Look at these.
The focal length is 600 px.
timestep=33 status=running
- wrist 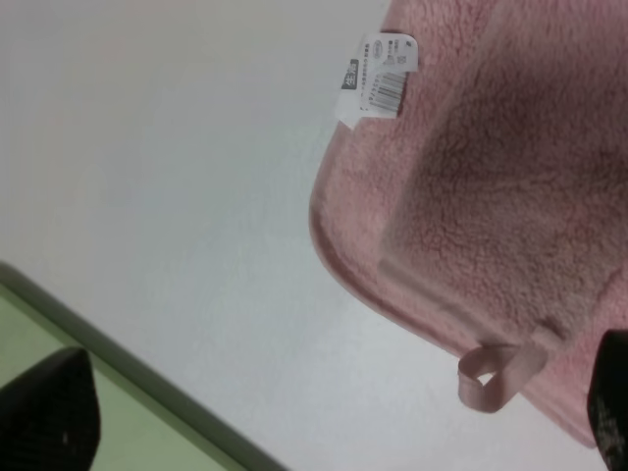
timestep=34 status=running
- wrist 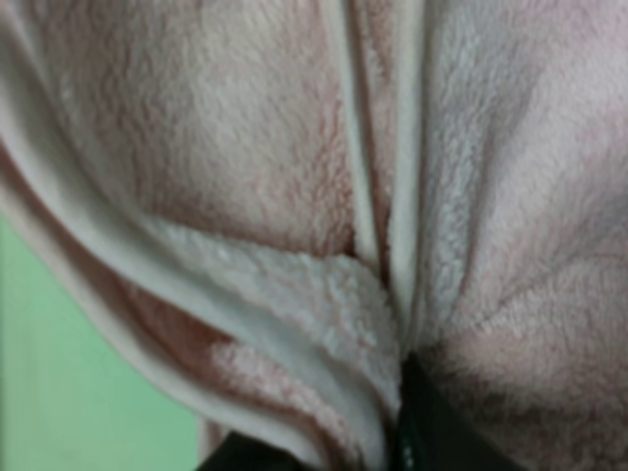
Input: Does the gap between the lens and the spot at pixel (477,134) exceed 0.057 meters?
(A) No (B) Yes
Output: (B) Yes
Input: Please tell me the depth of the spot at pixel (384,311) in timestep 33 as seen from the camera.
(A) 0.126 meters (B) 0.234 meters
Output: (B) 0.234 meters
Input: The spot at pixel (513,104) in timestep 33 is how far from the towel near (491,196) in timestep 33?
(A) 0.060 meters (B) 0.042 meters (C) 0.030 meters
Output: (C) 0.030 meters
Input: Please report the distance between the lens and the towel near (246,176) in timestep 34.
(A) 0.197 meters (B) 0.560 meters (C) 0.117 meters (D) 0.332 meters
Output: (C) 0.117 meters
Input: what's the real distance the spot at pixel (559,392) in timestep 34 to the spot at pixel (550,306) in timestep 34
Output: 0.017 meters.
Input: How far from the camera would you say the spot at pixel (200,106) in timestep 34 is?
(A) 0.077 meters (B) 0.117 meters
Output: (B) 0.117 meters
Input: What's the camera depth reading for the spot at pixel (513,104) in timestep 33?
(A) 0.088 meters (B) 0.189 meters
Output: (B) 0.189 meters
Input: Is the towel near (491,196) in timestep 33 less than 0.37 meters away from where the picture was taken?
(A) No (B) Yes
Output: (B) Yes
